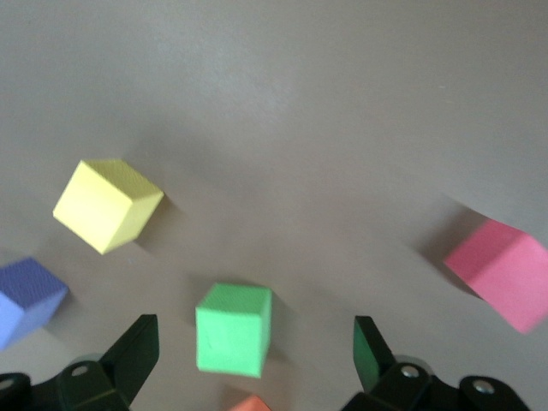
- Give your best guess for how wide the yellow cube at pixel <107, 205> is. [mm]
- 86 millimeters
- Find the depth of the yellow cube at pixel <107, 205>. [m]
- 0.298 meters
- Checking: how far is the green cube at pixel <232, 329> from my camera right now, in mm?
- 301 millimeters
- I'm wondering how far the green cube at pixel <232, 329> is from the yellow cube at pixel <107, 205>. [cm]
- 15.9 centimeters
